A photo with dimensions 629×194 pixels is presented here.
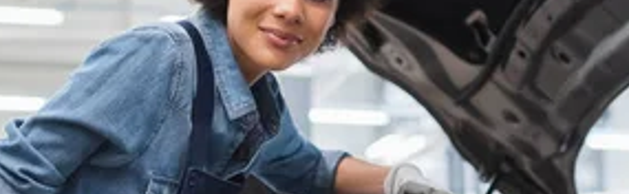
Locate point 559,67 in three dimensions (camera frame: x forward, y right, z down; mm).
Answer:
(2443, 513, -62)

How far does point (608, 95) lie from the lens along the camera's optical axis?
250cm

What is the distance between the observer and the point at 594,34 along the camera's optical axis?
236 centimetres

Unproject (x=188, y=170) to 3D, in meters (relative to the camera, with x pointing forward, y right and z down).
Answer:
(1.51, -0.16, 0.10)

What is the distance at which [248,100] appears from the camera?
1.52 meters

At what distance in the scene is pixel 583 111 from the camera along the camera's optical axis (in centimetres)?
255

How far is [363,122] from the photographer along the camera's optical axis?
37.0 ft

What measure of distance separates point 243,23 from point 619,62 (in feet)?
3.64

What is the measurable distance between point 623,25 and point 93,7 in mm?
8669

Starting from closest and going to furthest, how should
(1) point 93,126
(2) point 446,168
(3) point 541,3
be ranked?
(1) point 93,126, (3) point 541,3, (2) point 446,168

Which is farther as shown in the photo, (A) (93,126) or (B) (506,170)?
(B) (506,170)

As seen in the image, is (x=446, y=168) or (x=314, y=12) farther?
(x=446, y=168)

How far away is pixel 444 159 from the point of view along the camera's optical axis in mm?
9813

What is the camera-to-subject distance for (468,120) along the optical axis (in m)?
2.58

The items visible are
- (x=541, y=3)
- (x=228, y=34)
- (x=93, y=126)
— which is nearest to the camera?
(x=93, y=126)

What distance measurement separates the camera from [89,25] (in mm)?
11423

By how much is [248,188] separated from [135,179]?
181cm

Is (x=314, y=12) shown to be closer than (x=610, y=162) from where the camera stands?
Yes

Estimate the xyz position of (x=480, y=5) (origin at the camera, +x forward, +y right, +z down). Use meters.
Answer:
(2.34, 0.33, -0.18)

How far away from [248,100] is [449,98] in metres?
1.10

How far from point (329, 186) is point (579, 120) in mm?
842

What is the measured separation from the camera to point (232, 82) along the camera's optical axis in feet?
4.96

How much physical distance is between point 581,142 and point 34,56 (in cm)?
1040
